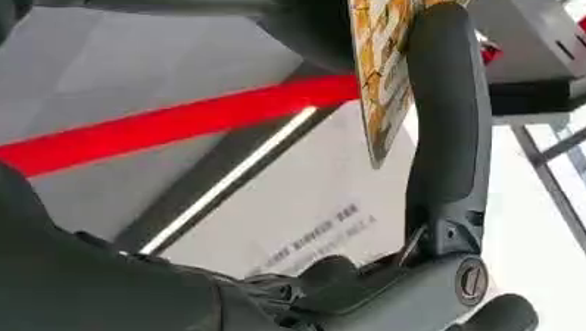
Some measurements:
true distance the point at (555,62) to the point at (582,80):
6.0 cm.
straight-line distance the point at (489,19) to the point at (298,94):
46.7 cm.
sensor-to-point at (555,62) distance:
111.9 cm.
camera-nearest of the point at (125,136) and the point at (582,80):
The point at (125,136).
